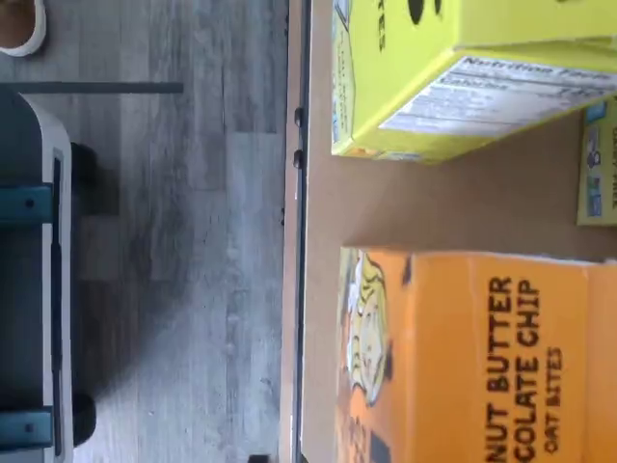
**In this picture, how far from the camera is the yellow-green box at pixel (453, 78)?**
The yellow-green box at pixel (453, 78) sits about 13.3 centimeters away.

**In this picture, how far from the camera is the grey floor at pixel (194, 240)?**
The grey floor at pixel (194, 240) sits about 98.7 centimeters away.

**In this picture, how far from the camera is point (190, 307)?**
Point (190, 307) sits about 98.5 centimeters away.

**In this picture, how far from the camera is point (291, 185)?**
Point (291, 185) sits about 93.2 centimeters away.

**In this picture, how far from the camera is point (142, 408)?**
Point (142, 408) sits about 97.6 centimeters away.

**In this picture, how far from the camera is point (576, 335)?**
Point (576, 335) sits about 11.4 centimeters away.

